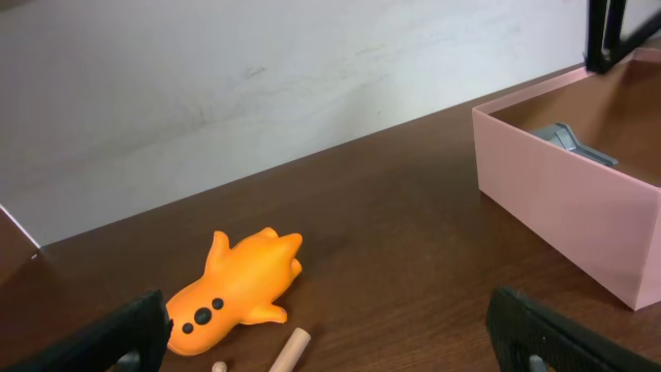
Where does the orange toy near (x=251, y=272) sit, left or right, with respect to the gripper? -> left
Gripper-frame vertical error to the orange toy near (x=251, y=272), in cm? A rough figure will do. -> down: 13
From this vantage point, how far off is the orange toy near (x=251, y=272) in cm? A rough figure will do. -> 31
